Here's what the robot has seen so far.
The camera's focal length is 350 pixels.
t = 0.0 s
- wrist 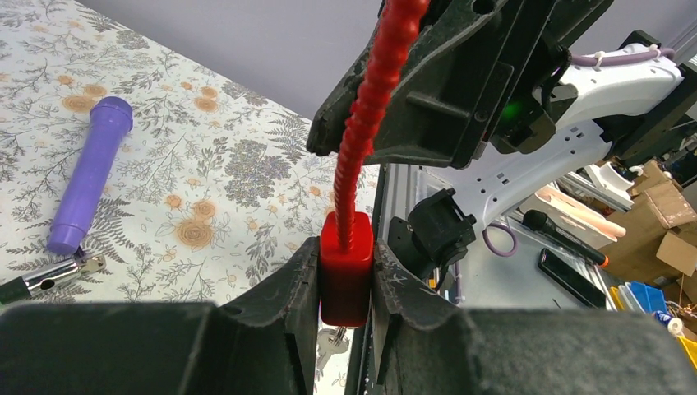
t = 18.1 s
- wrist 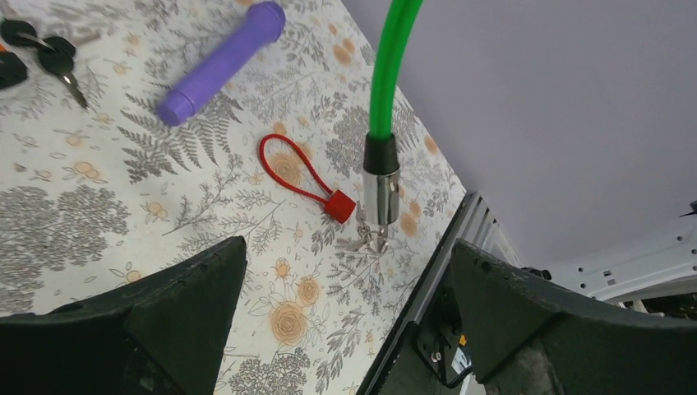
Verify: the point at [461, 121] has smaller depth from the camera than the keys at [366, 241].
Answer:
No
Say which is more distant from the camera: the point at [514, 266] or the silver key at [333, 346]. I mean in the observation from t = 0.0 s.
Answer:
The point at [514, 266]
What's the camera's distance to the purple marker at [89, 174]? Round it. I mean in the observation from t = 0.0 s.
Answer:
0.40 m
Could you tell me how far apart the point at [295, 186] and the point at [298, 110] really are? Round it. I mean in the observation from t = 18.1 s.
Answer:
0.12 m
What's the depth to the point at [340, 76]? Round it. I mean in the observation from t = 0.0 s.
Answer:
0.71 m
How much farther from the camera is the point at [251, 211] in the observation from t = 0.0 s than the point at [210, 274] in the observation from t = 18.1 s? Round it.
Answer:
0.40 m
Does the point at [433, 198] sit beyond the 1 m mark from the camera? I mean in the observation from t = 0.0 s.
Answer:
No
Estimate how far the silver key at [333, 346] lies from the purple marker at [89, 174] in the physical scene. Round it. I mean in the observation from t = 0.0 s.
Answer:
0.35 m
